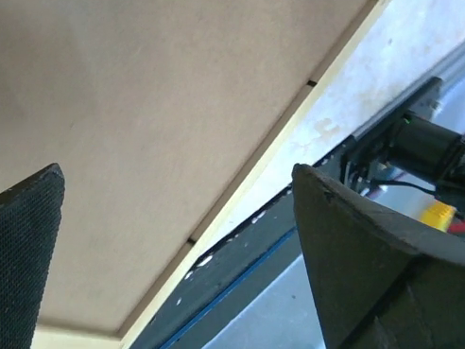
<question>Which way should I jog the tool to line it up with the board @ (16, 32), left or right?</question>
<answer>left</answer>
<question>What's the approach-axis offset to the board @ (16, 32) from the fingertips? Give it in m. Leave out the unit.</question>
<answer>0.046</answer>
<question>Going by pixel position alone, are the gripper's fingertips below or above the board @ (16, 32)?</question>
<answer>below</answer>
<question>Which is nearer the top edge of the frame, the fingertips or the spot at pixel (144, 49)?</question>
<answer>the spot at pixel (144, 49)</answer>
